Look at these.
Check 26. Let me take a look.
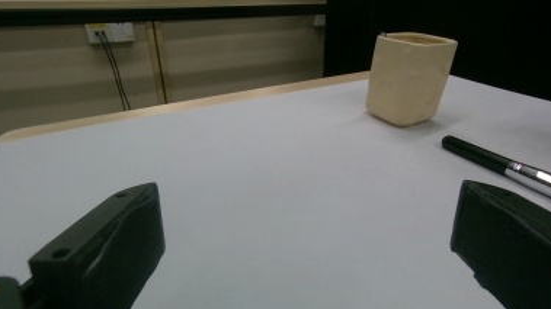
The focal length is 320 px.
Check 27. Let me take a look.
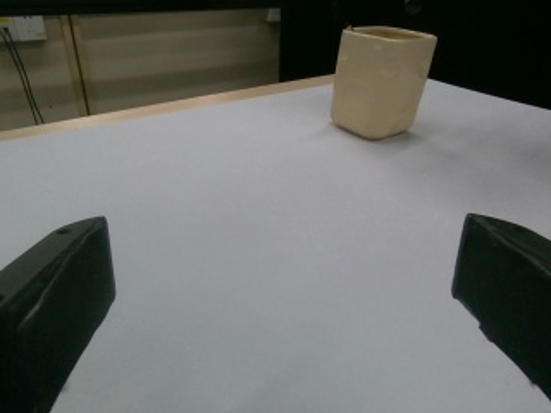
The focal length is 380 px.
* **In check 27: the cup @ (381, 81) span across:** 10 cm
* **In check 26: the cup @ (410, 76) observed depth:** 39 cm
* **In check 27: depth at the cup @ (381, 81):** 38 cm
